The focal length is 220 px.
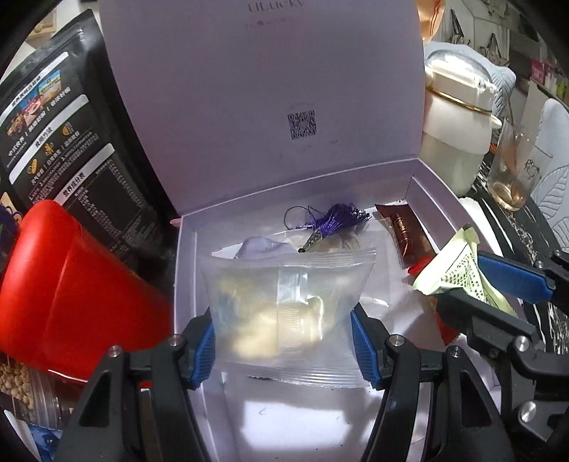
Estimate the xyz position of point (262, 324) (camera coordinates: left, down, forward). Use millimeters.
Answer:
(9, 36, 89)

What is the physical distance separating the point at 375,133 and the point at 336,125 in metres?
0.03

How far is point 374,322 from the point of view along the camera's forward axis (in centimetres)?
8.7

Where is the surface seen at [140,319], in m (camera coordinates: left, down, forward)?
(0.089, 0.050, 0.109)

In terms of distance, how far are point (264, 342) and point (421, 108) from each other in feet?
0.66

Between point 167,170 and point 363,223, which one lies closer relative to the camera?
point 167,170

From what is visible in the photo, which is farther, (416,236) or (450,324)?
(416,236)

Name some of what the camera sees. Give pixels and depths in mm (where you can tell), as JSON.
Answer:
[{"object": "lid", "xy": [266, 89], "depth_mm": 111}, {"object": "dark red wrapped sweet", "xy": [405, 234], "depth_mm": 172}, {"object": "black printed pouch", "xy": [72, 143]}, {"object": "purple tassel", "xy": [338, 219], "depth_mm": 162}, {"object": "red container", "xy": [60, 285]}, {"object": "open lilac box", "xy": [186, 277], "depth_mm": 140}]

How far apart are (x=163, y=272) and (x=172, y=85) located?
171 millimetres

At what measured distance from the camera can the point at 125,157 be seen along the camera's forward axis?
129mm

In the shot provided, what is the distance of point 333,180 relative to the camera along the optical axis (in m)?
0.17

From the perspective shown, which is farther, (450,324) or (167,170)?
(167,170)

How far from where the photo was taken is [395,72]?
107 millimetres

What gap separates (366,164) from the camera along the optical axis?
0.16 m

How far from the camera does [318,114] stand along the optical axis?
12.9cm

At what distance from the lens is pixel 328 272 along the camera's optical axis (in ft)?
0.32

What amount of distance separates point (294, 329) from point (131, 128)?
0.591 feet

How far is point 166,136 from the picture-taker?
118 millimetres
